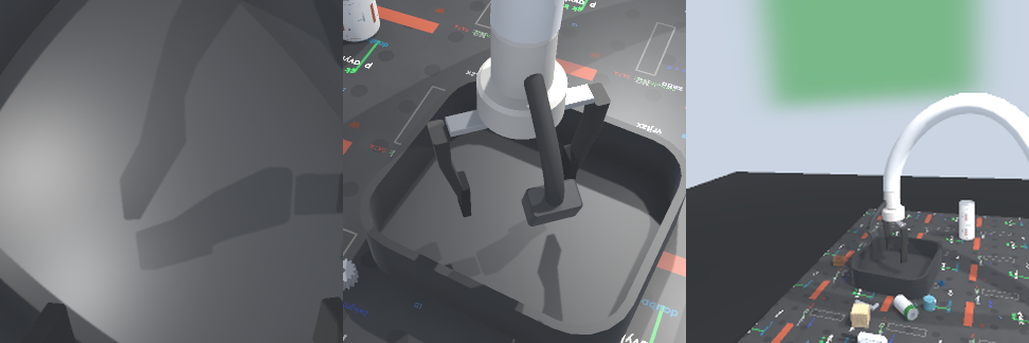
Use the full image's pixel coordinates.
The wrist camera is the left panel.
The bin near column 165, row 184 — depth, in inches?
About 5 inches.
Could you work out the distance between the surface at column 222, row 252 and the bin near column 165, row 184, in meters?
About 0.04 meters.
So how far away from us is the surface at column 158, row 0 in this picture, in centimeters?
About 11 centimeters.
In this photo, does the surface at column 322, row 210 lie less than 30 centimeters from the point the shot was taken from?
Yes.
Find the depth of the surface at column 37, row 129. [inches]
About 5 inches.
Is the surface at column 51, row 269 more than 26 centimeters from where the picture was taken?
No.
